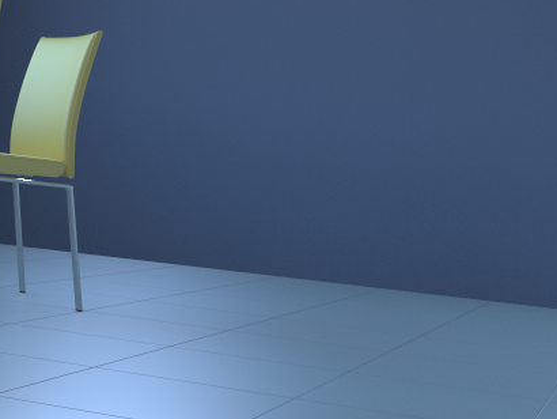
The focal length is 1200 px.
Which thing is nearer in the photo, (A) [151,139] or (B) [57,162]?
(B) [57,162]

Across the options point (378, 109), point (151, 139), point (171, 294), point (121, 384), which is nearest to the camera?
point (121, 384)

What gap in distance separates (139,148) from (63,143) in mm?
1741

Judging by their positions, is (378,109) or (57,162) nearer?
(57,162)

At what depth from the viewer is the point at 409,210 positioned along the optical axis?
4.34 metres

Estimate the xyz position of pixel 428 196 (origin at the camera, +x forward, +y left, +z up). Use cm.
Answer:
(432, -53, 5)

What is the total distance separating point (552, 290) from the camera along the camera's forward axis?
4186 millimetres

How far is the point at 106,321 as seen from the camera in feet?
9.34

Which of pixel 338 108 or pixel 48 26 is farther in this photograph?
pixel 48 26

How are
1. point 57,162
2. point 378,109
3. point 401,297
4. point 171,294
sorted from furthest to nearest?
point 378,109 → point 401,297 → point 171,294 → point 57,162

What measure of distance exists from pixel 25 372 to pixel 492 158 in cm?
249

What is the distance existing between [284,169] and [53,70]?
1.53 meters

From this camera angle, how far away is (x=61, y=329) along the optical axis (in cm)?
265

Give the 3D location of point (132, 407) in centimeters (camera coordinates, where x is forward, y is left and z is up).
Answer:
(189, 23, -31)

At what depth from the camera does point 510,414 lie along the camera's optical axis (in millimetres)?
2141

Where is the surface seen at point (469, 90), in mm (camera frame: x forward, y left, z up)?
(4272, -666, 417)

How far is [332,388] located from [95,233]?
2645 millimetres

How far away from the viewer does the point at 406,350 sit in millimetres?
2827

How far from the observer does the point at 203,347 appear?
2580 millimetres

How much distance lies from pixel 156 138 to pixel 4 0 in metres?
0.89

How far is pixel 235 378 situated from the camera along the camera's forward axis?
7.33ft

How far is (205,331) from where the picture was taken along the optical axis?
2.84 m

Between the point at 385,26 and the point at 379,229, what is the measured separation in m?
0.73
